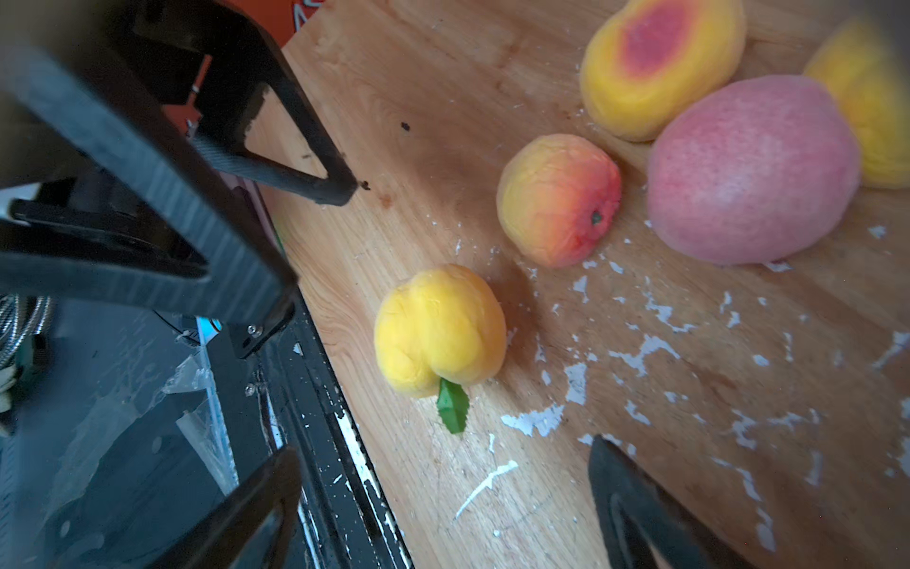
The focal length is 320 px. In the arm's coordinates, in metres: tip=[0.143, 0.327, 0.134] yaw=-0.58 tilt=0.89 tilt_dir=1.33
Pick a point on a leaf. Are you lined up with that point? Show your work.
Leaf: pixel (453, 407)
Where the gripper would land, going straight down: (520, 433)
Error right in the picture ≈ -0.025 m
Error up in the picture ≈ 0.014 m
Picture right, in the arm's axes = (cos(yaw), sin(yaw)) = (cos(-0.58), sin(-0.58)) = (0.836, -0.548)
Picture up, in the arm's axes = (-sin(yaw), cos(yaw)) = (0.548, 0.836)
Move = error right × picture right + error up × picture up = -0.025 × (0.836, -0.548) + 0.014 × (0.548, 0.836) = (-0.013, 0.025) m
Goal = tip + move = (0.143, 0.327) + (-0.013, 0.025) = (0.130, 0.352) m
Distance to move = √((-0.013)² + 0.025²) = 0.028 m
Lined up (within 0.02 m)? 0.028 ≥ 0.02, so no
